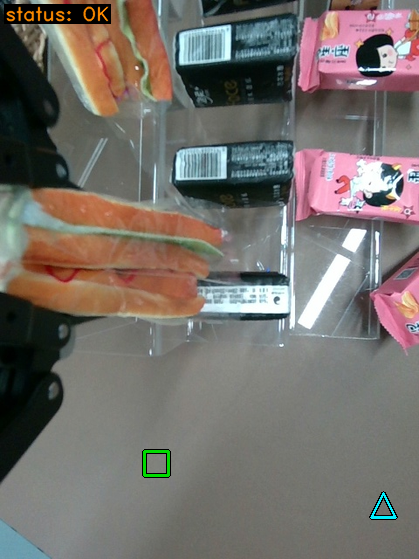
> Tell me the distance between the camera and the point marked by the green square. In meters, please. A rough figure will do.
0.36 metres.
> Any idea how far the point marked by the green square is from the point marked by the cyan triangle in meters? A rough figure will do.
0.23 metres.
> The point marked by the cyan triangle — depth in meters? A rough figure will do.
0.32 metres.
